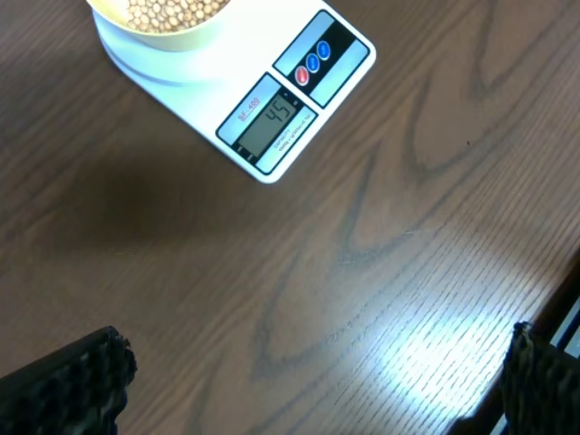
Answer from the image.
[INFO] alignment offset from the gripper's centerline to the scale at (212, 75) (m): left by 0.086, up by 0.037
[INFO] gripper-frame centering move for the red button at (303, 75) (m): left by 0.014, up by 0.035
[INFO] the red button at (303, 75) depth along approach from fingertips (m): 0.275
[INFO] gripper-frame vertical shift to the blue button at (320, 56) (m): up by 0.049
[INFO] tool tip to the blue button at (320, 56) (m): 0.289
